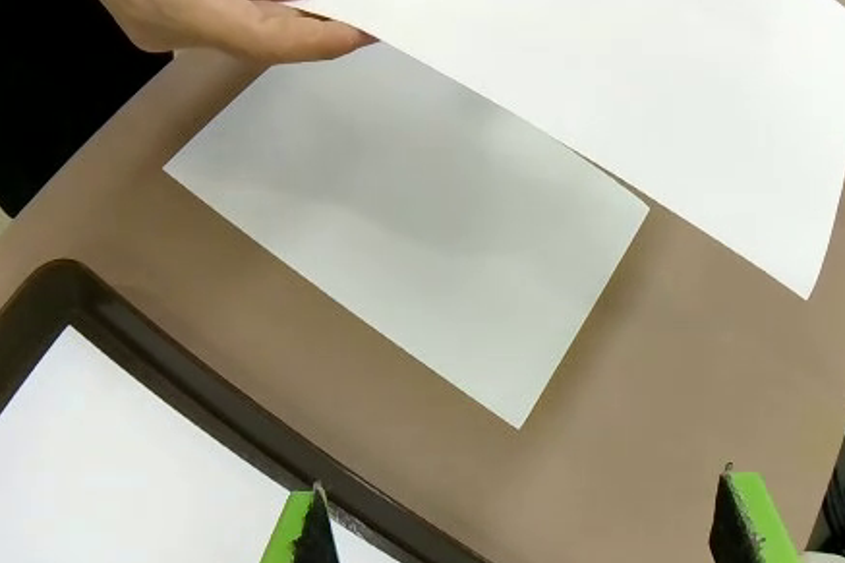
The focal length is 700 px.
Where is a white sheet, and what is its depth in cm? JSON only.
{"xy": [455, 227], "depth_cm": 48.5}
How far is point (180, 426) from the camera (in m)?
0.380
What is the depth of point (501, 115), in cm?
53.2
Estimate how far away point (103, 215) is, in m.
0.417
